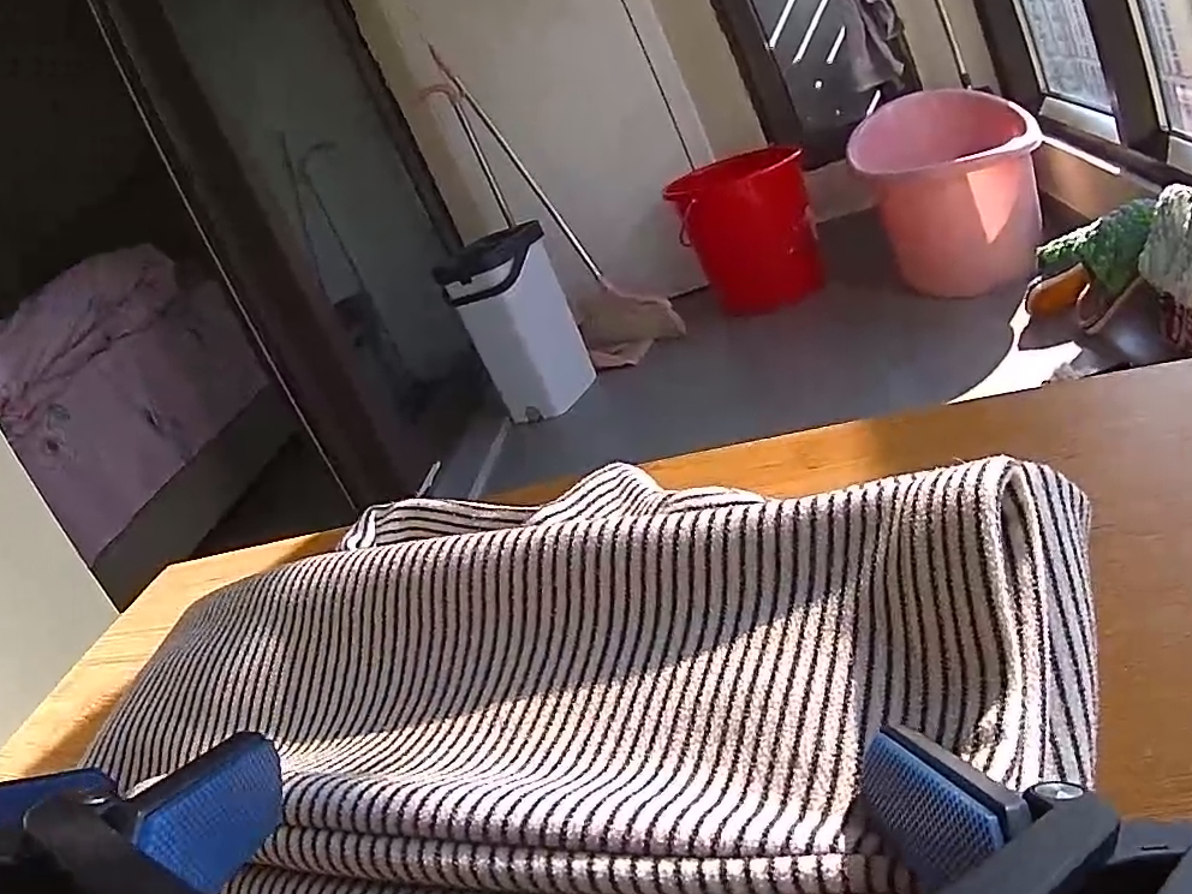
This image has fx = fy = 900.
* **the white bin end-to-end length:** 0.42 m.
* **the white bin physical width:** 0.23 m.
* **which farther the red bucket or the striped cloth:** The red bucket.
